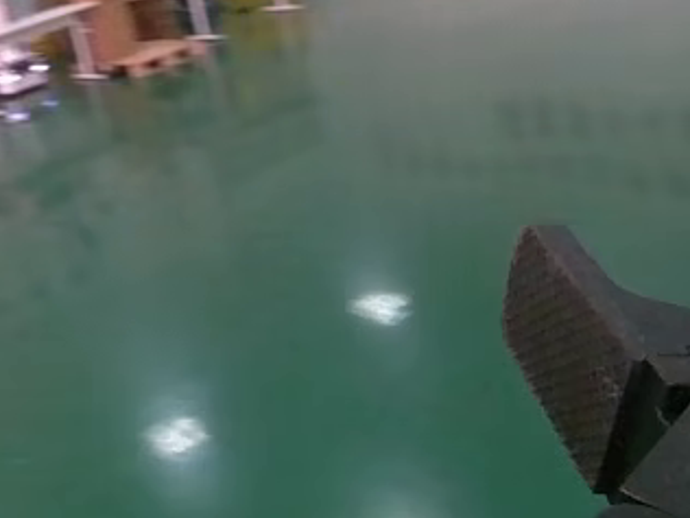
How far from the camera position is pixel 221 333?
314.3 cm

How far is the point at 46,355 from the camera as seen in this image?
3.225 metres

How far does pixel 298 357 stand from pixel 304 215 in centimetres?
113.7

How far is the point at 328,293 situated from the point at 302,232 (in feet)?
1.894

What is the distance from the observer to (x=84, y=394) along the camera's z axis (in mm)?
2926

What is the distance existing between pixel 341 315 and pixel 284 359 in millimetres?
286

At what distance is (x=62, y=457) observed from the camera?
8.597ft

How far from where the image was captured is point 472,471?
7.564 feet

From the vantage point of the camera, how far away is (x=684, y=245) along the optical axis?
314.4 cm

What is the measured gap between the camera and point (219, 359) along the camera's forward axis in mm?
2982

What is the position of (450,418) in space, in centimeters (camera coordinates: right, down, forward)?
(24.8, 39.5, 250.4)

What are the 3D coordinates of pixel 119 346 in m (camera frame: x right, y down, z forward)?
(-0.771, 0.299, 3.182)

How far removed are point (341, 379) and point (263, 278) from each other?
2.639 feet

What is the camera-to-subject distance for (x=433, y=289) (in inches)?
125.17

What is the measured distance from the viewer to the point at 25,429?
9.132ft

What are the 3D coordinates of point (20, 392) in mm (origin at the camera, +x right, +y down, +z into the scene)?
(-1055, 439, 2995)
